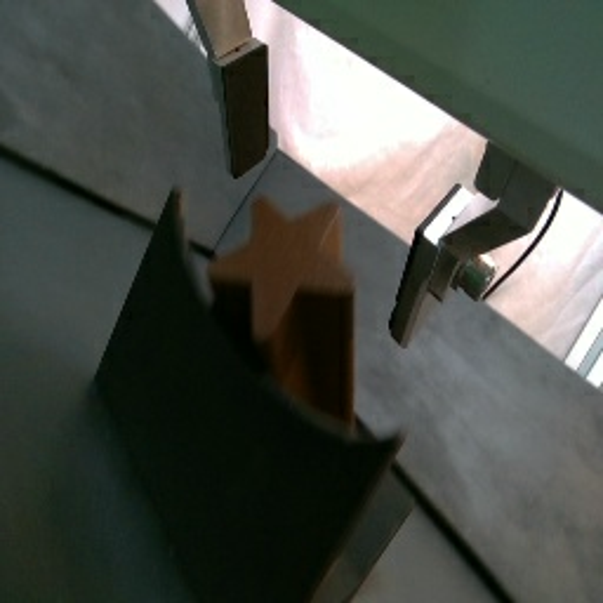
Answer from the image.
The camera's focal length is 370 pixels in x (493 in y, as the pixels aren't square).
how far away is point <81, 491> from the camera in this shot
Answer in centimetres. Return JSON. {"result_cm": 12.3}
In this picture, how far from the camera is point <436, 352> in centimetres? Return JSON. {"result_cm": 37.5}
Give me the depth of point <418, 201>. Answer in centimetres. Return JSON. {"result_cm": 55.7}
What's the as-the-crow-flies distance from point <436, 352> to point <81, 491> in centimetres? Return JSON. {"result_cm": 33.2}
In this picture, how far from the camera is point <517, 521> in centimetres? Return JSON. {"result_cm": 28.4}
